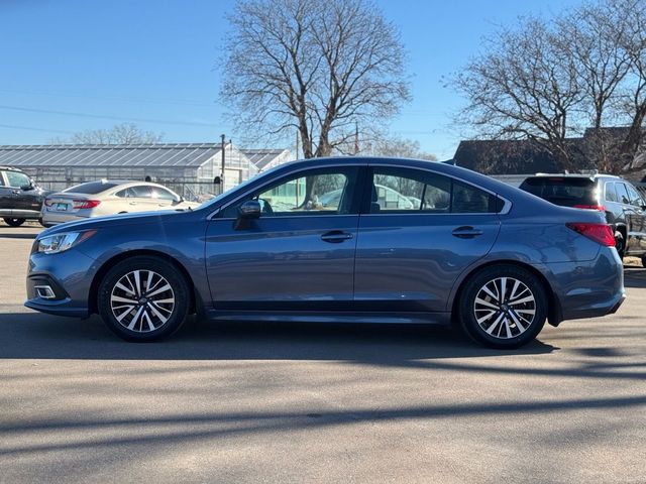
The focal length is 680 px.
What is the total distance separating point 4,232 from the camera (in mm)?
19234

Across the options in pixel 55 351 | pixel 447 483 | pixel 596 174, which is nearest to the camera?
pixel 447 483

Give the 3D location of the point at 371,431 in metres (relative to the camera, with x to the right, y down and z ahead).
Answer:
(0.29, 1.12, 4.02)

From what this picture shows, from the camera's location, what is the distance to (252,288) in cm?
590

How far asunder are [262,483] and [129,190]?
563 inches

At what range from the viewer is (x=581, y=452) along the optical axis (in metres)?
3.77

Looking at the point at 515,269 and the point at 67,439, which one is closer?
the point at 67,439

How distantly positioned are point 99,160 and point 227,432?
51.0 metres

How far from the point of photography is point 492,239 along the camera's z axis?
589 centimetres

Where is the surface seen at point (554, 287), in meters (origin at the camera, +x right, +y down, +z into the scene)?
(2.02, 0.40, 5.93)

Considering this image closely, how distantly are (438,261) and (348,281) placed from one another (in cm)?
79

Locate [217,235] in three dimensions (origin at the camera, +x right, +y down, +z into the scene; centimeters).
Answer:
(-92, -6, 591)

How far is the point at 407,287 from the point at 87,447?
305cm

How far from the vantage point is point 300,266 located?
587 cm

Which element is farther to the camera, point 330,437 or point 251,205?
point 251,205

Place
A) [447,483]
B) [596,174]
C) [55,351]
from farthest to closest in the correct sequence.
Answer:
1. [596,174]
2. [55,351]
3. [447,483]

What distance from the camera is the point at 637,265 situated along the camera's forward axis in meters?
15.2

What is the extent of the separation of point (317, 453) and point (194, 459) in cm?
66

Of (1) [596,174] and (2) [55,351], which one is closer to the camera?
(2) [55,351]

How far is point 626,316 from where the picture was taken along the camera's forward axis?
793 cm

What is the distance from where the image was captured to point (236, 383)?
16.1ft

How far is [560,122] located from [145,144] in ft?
122

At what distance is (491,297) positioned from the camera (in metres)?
5.94
